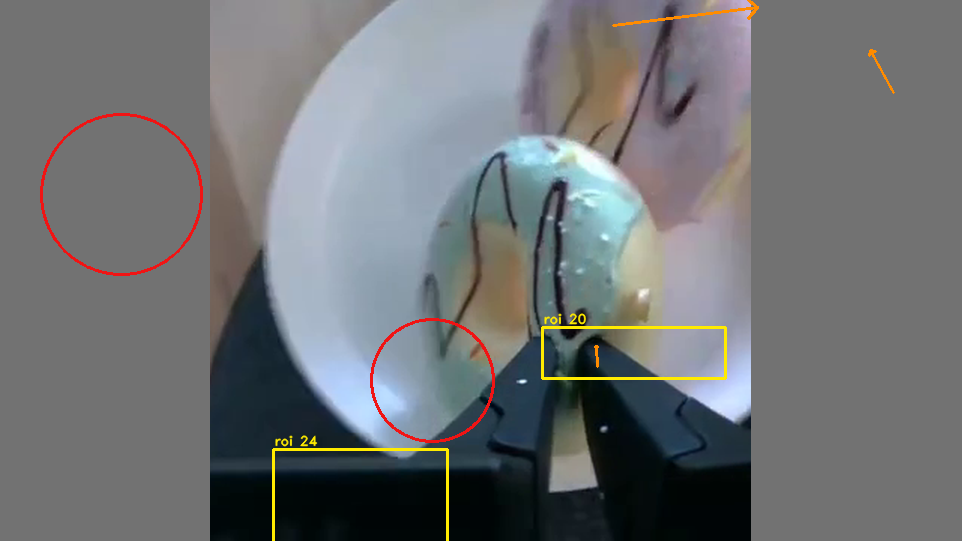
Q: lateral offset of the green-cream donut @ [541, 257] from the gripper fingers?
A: 0.7cm left
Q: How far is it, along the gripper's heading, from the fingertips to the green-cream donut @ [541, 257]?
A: roughly 0.8cm
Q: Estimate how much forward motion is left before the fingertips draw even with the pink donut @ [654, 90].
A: roughly 4.5cm
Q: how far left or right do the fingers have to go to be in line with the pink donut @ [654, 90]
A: 2.4cm right
